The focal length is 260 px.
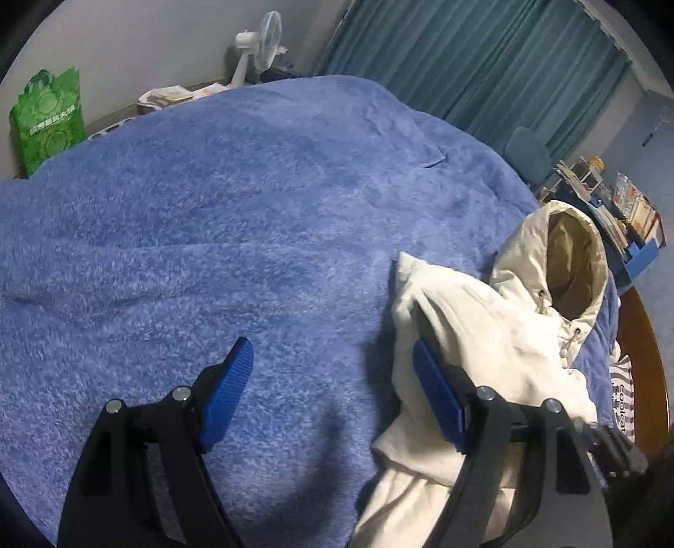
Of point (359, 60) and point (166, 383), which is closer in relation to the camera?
point (166, 383)

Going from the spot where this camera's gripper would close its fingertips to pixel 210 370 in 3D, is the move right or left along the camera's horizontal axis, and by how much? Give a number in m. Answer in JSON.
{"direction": "left", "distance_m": 0.046}

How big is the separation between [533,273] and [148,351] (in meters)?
0.48

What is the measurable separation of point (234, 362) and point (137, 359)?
0.09 metres

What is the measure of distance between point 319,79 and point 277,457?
81.8 centimetres

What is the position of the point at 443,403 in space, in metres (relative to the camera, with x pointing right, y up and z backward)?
(0.038, -0.044, -0.078)

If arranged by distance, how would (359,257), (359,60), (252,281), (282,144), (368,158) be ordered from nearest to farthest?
(252,281)
(359,257)
(282,144)
(368,158)
(359,60)

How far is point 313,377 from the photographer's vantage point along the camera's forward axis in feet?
0.56

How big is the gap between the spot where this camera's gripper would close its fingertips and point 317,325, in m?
0.07

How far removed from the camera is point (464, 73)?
1388 mm

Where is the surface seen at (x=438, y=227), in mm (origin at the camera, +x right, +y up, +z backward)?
(165, 80, -391)

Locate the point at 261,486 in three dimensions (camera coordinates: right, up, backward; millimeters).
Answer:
(-42, -118, -107)

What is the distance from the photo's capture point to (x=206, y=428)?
0.199 feet

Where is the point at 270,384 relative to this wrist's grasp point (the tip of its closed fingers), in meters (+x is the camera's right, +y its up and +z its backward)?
(-0.041, -0.033, -0.022)

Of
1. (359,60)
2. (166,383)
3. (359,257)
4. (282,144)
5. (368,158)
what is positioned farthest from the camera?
(359,60)

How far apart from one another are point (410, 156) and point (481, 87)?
177.8cm

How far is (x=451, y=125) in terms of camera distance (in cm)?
71.8

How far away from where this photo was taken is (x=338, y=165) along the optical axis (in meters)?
0.34

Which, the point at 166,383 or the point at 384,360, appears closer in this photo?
the point at 166,383

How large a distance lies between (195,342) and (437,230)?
367mm

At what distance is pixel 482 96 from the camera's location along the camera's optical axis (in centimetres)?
144.3

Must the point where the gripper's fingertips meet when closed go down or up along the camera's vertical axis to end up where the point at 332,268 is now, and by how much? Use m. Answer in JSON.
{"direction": "up", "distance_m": 0.043}

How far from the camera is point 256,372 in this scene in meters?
0.15

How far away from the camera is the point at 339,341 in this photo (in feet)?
0.65

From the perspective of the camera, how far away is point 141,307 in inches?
5.44

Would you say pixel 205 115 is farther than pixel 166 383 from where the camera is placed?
Yes

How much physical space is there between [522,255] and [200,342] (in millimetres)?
442
